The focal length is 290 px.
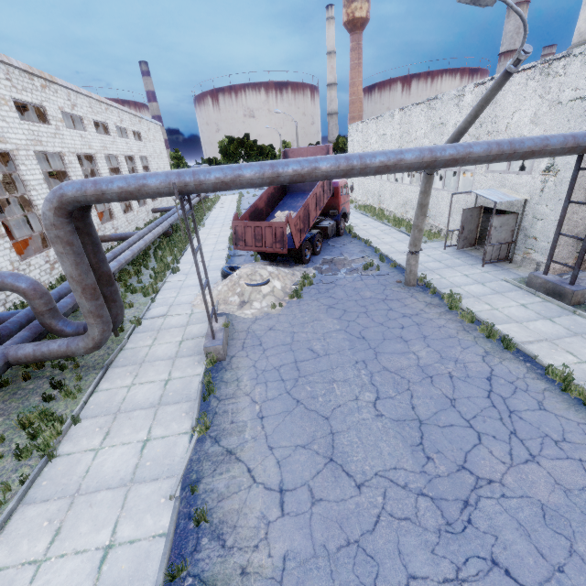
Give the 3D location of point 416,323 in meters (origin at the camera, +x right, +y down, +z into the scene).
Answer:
(4.16, 1.04, 9.89)

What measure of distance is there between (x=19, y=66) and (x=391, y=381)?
2414 cm

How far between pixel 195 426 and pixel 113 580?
2648mm

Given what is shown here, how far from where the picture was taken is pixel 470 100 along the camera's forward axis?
15023 mm

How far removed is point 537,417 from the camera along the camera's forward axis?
6.25 metres

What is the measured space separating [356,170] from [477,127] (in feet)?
39.1

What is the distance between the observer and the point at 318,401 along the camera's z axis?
7.16m

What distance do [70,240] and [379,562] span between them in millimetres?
8965

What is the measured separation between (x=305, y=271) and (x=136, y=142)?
30388 millimetres

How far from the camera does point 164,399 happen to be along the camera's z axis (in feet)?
25.1

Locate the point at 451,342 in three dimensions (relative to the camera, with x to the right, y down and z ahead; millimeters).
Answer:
(4765, 1497, 8789)

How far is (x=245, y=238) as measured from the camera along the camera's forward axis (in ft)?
46.7

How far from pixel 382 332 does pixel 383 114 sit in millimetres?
22323

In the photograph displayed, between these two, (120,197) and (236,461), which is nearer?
(236,461)

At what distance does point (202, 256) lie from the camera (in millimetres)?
8852

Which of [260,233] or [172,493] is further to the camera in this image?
[260,233]

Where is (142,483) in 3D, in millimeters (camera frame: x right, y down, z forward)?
(-2908, 3685, 5656)

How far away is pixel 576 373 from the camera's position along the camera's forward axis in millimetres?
7285

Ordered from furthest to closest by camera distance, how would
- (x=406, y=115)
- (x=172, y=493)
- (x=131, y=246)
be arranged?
(x=406, y=115)
(x=131, y=246)
(x=172, y=493)

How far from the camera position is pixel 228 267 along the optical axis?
568 inches

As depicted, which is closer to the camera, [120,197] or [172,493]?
[172,493]

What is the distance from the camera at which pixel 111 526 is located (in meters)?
5.02

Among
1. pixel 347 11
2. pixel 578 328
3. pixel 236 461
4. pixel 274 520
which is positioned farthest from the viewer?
pixel 347 11
